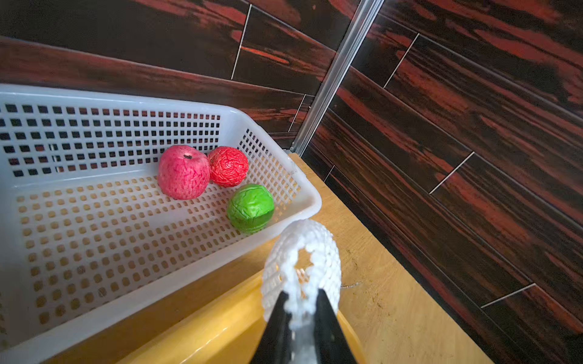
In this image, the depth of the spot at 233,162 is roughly 13.5 inches.
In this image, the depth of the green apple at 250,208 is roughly 11.5 inches.
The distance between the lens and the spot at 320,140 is 24.1 inches.
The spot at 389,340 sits 12.9 inches from the camera.
